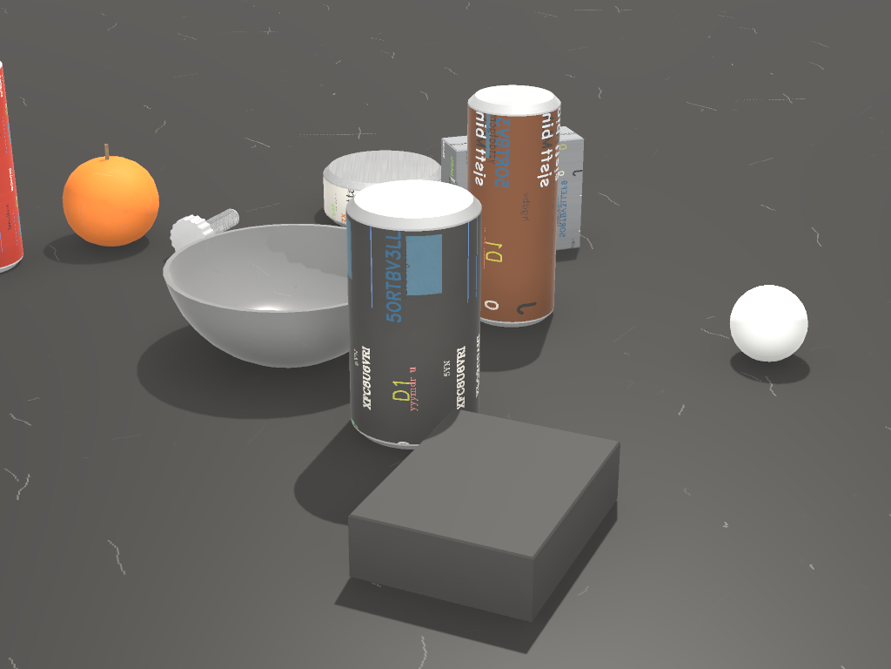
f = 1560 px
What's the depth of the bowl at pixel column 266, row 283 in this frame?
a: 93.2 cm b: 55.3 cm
a: 93.2 cm
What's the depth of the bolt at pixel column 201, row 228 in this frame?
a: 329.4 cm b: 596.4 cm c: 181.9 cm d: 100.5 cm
d: 100.5 cm
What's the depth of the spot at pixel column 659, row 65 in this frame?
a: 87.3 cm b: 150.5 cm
b: 150.5 cm
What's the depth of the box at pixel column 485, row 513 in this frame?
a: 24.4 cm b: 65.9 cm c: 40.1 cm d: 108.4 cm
b: 65.9 cm
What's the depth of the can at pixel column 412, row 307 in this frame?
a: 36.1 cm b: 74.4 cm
b: 74.4 cm
